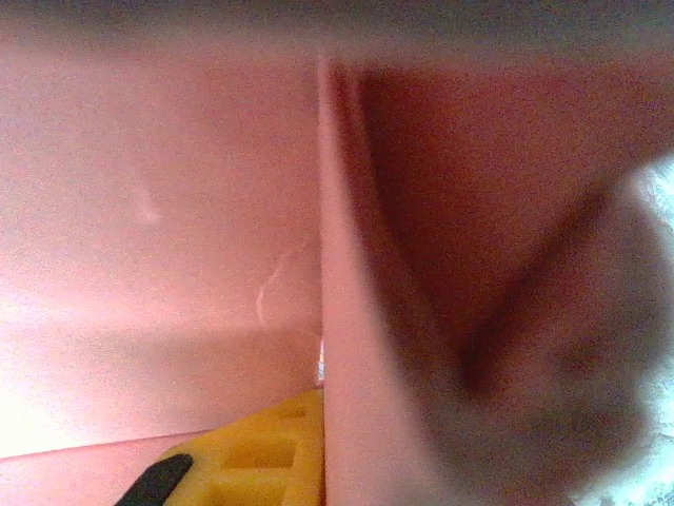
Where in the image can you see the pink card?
(159,211)

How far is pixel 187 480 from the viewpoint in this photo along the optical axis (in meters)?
0.059

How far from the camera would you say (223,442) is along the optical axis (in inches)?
2.76

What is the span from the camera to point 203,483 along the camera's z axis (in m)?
0.059
